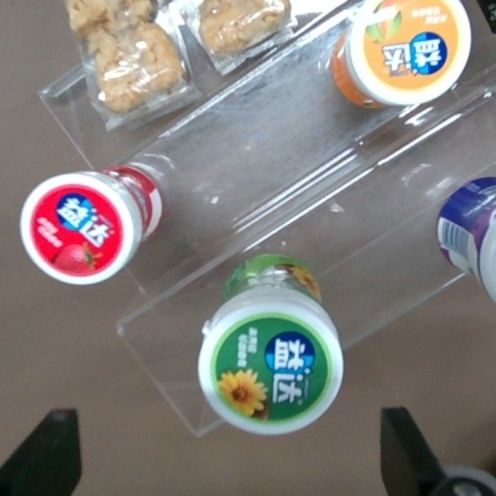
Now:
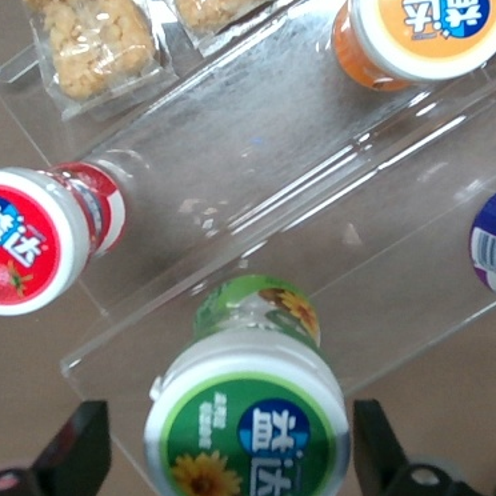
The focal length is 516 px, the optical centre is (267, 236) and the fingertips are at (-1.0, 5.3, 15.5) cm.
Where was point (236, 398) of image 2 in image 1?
[263, 331]
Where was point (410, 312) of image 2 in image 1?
[391, 284]
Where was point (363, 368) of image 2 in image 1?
[356, 328]
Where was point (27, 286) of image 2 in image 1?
[97, 261]
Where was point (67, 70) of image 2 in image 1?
[110, 88]
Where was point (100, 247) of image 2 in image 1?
[145, 234]
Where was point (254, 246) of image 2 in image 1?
[271, 231]
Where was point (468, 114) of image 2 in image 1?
[437, 128]
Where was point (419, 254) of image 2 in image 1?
[399, 238]
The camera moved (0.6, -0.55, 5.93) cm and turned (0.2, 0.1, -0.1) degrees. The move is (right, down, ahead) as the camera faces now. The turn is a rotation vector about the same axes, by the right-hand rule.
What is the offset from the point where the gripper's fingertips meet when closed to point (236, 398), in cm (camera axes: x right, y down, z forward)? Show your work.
In image 1: (263, 331)
Lens distortion: small
With the camera's turn undone = (263, 331) rotated by (-0.2, -0.1, 0.1) degrees = (262, 333)
Shift in y = 333 - 398 = -65 px
Pixels from centre = 333 - 236 = 97 px
Depth = (focal length * move down - pixels from centre * move ahead) / shift = (516 * (-0.55) - 97 * 5.93) / (-65) = (-283.8 - 575.21) / (-65) = -859.01 / (-65) = 13.2 cm
Right of the camera = (x - centre x) * depth / focal length = (236 - 267) * 13.2 / 516 = -0.8 cm
Down from the camera = (y - centre y) * depth / focal length = (398 - 236) * 13.2 / 516 = 4.1 cm
From the fingertips = (right, down, depth) - fingertips = (-0.8, 4.1, 13.2) - (-1.0, 5.3, 15.5) = (0.2, -1.2, -2.3) cm
Between the fingers? maybe
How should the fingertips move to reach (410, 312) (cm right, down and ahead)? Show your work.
In image 1: (391, 284)
Lens distortion: small
With the camera's turn undone = (391, 284) rotated by (-0.2, -0.1, 0.1) degrees = (390, 286)
Shift in y = 286 - 312 = -26 px
Pixels from centre = 286 - 236 = 50 px
Depth = (focal length * move down - pixels from centre * move ahead) / shift = (516 * (-0.55) - 50 * 5.93) / (-26) = (-283.8 - 296.5) / (-26) = -580.3 / (-26) = 22.3 cm
Right of the camera = (x - centre x) * depth / focal length = (410 - 267) * 22.3 / 516 = 6.2 cm
Down from the camera = (y - centre y) * depth / focal length = (312 - 236) * 22.3 / 516 = 3.3 cm
From the fingertips = (right, down, depth) - fingertips = (6.2, 3.3, 22.3) - (-1.0, 5.3, 15.5) = (7.2, -2.0, 6.8) cm
Between the fingers? no
